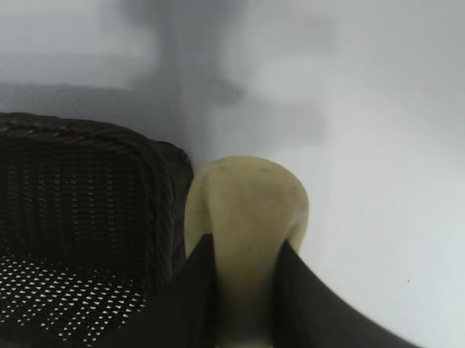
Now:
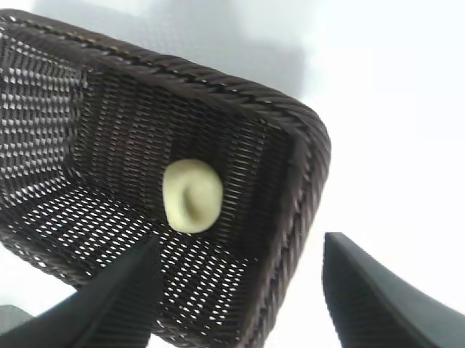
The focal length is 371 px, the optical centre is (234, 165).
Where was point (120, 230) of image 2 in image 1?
[40, 286]
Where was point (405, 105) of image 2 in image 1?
[267, 109]
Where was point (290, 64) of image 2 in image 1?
[163, 93]
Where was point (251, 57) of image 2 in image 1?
[128, 95]
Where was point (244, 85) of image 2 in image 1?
[79, 125]
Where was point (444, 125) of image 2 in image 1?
[304, 120]
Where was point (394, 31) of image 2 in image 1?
[241, 45]
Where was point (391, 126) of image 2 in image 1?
[261, 131]
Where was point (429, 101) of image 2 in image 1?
[286, 101]
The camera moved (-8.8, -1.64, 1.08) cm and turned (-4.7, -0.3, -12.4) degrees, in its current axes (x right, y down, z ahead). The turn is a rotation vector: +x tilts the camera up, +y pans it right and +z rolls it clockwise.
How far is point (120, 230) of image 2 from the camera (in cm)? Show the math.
In image 1: (40, 286)
Lens distortion: small
With the camera's turn undone = (40, 286) rotated by (4.7, 0.3, 12.4) degrees = (28, 210)
Disparity in x = 28 - 120 = -92 px
Pixels from centre = 28 - 234 = -206 px
Depth = (focal length × move right - pixels from centre × move ahead) / disparity = (371 × (-8.8) - (-206) × 1.08) / (-92) = (-3264.8 - (-222.48)) / (-92) = -3042.32 / (-92) = 33.1 cm
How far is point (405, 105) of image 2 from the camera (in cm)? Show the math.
In image 1: (267, 109)
Lens distortion: small
With the camera's turn undone = (267, 109) rotated by (4.7, 0.3, 12.4) degrees = (284, 86)
Disparity in x = 284 - 405 = -121 px
Pixels from centre = 284 - 234 = 50 px
Depth = (focal length × move right - pixels from centre × move ahead) / disparity = (371 × (-8.8) - 50 × 1.08) / (-121) = (-3264.8 - 54) / (-121) = -3318.8 / (-121) = 27.4 cm
